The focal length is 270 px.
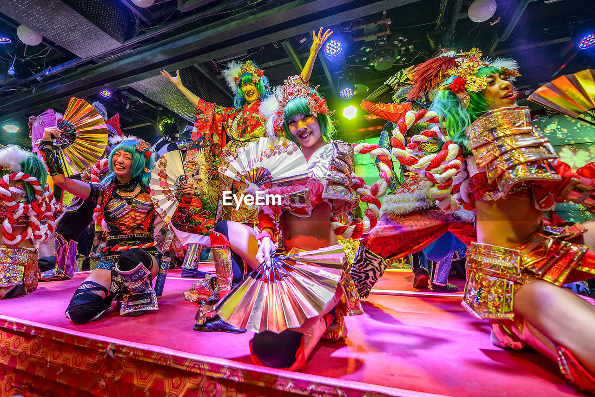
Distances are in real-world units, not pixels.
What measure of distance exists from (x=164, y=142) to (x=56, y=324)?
11.3 feet

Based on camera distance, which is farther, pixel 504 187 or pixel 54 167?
pixel 54 167

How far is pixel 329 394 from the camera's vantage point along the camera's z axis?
916 mm

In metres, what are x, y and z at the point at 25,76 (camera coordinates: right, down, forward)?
(-4.63, -2.09, 4.66)

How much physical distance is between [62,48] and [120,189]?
3843 millimetres

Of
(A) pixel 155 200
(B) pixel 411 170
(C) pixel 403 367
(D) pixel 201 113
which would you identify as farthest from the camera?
(D) pixel 201 113

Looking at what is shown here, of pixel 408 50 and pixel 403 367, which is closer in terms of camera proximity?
pixel 403 367

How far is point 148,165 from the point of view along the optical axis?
235cm

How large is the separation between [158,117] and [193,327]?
5.02 meters

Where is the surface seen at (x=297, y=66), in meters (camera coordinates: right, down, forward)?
(0.00, -2.04, 4.22)

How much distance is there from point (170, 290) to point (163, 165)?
1623 millimetres

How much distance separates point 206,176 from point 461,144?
1958 millimetres

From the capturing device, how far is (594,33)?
3363 mm

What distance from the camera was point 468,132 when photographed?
1.36 metres

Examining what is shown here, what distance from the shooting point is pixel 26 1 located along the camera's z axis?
2.97m

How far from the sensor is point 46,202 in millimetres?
2686

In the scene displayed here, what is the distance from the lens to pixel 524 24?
3.75 meters

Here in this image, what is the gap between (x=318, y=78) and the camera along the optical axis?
5098 millimetres

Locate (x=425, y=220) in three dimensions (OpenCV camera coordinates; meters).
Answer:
(0.84, 0.14, 1.80)

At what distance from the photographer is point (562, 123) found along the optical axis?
2361mm

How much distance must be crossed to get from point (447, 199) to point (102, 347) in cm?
196

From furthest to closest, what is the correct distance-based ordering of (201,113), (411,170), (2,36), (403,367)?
(2,36) → (201,113) → (411,170) → (403,367)

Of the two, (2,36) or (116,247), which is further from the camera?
(2,36)
